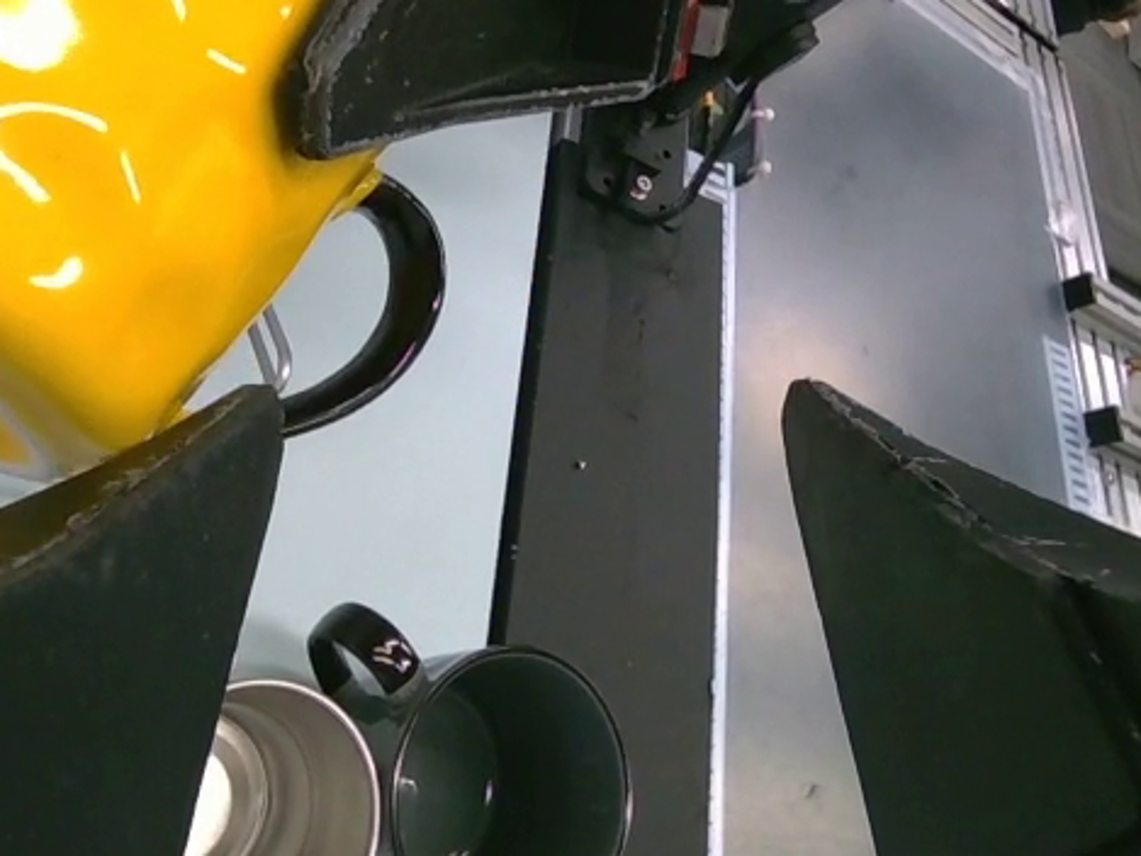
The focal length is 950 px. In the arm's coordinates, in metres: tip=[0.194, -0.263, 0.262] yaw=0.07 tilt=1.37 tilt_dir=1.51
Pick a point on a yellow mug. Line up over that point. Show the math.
Yellow mug: pixel (20, 20)
Where the gripper would land: (167, 607)
Offset right in the image: about -0.080 m
Offset up in the image: about 0.021 m
Image right, in the arm's axes = (cos(yaw), sin(yaw)) = (cos(0.07), sin(0.07)) = (0.998, 0.070)
Image up, in the arm's axes = (-sin(yaw), cos(yaw)) = (-0.070, 0.998)
Move = offset right * image right + offset up * image up = -0.080 * (0.998, 0.070) + 0.021 * (-0.070, 0.998) = (-0.081, 0.015) m
Target = tip + move = (0.194, -0.263) + (-0.081, 0.015) = (0.113, -0.248) m
Distance to move = sqrt((-0.081)^2 + 0.015^2) = 0.082 m
Lined up before moving (within 0.02 m)? 0.082 >= 0.02, so no
